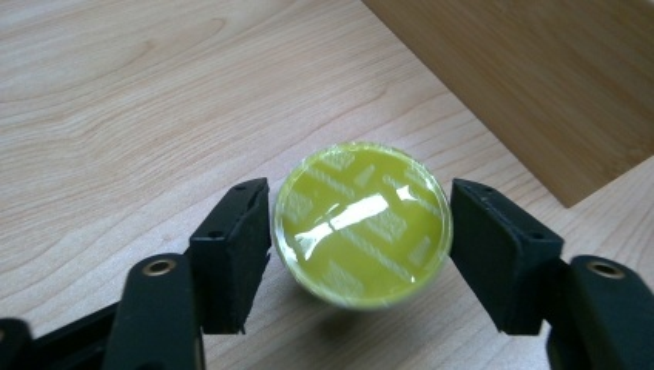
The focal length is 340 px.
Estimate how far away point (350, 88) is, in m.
0.17
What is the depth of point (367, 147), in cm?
9.4
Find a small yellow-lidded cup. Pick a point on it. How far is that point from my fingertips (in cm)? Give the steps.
Where the fingertips would meet: at (355, 207), depth ~ 11.4 cm
Small yellow-lidded cup: at (360, 224), depth ~ 8.4 cm
Ahead = object depth - fingertip depth = 8.4 - 11.4 = -3.0 cm
Right of the fingertips ~ -0.1 cm
Down from the fingertips ~ 0.2 cm
Straight-line distance = sqrt(ahead**2 + right**2 + down**2) = sqrt((-3.0)**2 + (-0.1)**2 + 0.2**2) = 3.0 cm
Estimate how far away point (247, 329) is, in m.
0.12
